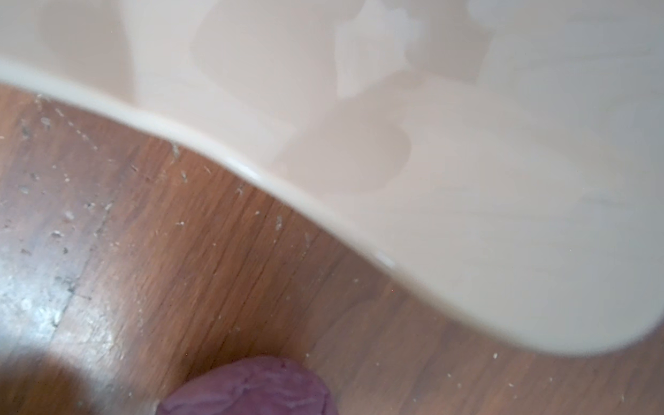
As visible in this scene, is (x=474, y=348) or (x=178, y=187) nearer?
(x=178, y=187)

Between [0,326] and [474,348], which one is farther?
[474,348]

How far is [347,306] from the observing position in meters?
0.12

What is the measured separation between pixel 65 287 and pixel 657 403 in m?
0.22

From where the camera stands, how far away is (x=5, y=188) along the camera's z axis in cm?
8.0

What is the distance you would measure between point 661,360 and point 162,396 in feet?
0.61

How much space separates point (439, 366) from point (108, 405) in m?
0.11

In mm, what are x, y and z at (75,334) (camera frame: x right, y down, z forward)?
(-74, 34, 89)

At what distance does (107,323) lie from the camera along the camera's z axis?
9.2cm

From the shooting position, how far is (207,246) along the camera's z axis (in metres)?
0.10

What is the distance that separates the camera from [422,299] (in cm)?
12.4

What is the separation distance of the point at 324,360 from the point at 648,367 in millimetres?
129

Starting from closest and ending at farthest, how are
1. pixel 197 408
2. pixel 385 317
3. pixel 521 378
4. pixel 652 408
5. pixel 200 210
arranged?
pixel 197 408 → pixel 200 210 → pixel 385 317 → pixel 521 378 → pixel 652 408

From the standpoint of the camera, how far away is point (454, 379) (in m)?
0.13

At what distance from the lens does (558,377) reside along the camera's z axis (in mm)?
149

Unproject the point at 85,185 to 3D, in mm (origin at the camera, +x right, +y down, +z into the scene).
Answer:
(-66, -6, 87)

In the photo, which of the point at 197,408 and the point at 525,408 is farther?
the point at 525,408

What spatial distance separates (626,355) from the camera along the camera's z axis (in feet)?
0.52

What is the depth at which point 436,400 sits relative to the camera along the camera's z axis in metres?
0.13

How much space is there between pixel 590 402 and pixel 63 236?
0.19 meters

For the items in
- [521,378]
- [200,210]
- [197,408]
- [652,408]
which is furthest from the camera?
[652,408]

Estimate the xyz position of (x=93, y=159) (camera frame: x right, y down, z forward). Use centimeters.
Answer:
(-6.4, -1.2, 8.7)

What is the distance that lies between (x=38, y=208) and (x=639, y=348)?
0.21m
